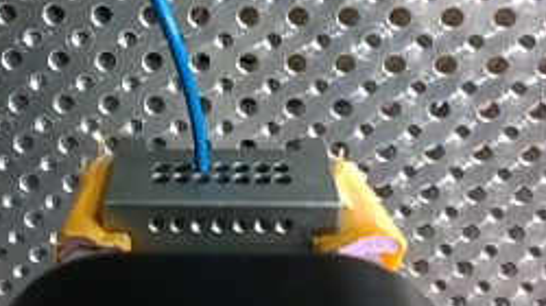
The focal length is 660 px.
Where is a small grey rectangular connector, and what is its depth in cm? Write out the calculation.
Pixel: (258, 206)
Edges: (105, 195), (337, 195)
Apparent span = 337 - 105 = 232 px
Physical span ≈ 4.1 cm
Depth = focal length × physical span / apparent span = 660 × 4.1 / 232 = 11.7 cm
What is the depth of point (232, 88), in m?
0.28
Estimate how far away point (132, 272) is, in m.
0.08
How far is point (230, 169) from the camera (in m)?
0.12
